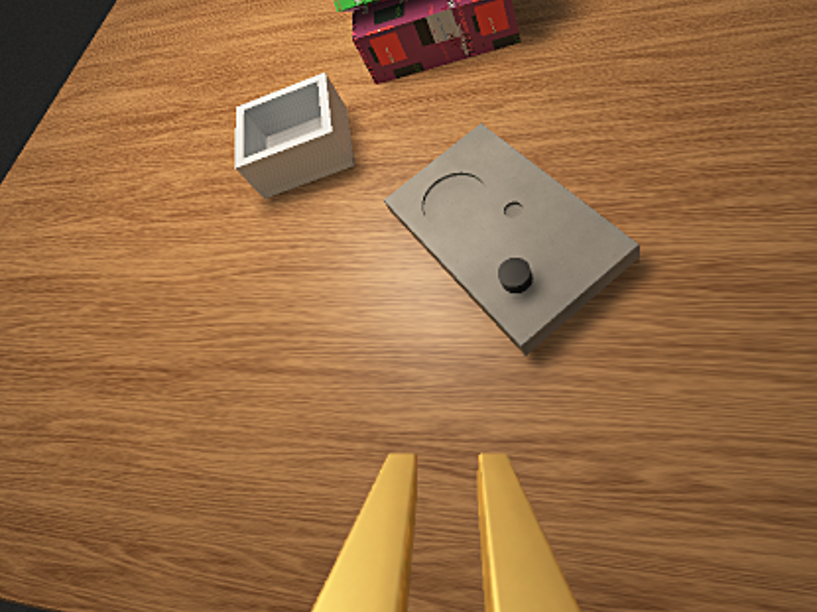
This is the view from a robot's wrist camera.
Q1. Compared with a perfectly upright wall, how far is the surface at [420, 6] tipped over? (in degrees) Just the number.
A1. 89

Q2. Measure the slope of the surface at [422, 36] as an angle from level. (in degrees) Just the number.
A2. 90

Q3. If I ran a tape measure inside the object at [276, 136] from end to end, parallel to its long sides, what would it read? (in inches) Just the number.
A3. 3

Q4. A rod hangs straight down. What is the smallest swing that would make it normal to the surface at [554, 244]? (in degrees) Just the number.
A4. 0

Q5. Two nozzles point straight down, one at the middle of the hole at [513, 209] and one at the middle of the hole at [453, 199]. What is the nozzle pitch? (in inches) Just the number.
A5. 2

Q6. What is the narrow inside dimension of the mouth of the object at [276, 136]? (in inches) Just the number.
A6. 2

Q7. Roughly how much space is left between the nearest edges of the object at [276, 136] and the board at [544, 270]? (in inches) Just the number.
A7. 3

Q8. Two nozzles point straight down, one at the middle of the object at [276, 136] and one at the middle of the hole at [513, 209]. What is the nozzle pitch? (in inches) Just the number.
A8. 9

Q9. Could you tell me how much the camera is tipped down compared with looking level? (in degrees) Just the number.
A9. 57

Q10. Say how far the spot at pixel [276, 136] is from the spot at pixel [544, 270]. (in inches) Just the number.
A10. 12

